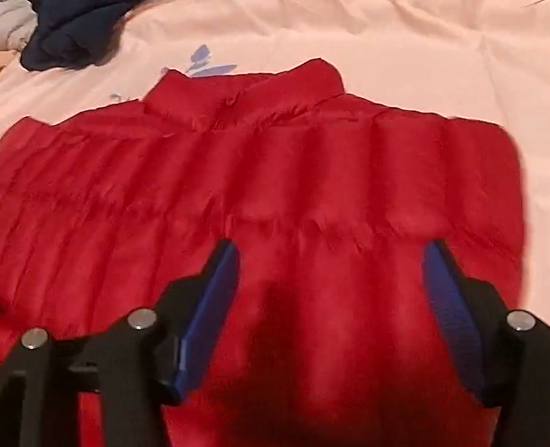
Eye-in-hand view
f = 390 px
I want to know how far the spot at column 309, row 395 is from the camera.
138mm.
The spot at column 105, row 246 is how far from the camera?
198mm.
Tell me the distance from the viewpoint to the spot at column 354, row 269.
163mm.
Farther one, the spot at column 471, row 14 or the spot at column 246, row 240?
The spot at column 471, row 14.
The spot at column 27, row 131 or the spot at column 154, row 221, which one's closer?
The spot at column 154, row 221.
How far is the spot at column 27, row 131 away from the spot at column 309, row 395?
356mm.
